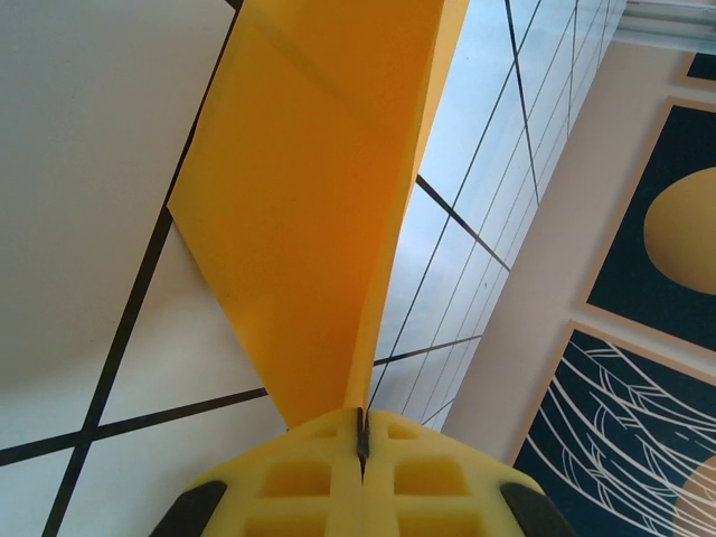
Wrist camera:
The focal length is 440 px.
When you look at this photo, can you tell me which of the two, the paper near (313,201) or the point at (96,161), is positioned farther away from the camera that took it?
The paper near (313,201).
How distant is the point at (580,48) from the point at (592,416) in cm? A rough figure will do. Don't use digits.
Forty-nine centimetres.
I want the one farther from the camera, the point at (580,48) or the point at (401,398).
The point at (580,48).
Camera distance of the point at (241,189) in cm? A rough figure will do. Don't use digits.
Ten centimetres.
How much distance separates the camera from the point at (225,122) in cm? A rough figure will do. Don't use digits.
Nine centimetres.
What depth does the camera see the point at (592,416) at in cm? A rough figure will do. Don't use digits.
Sixty-three centimetres.
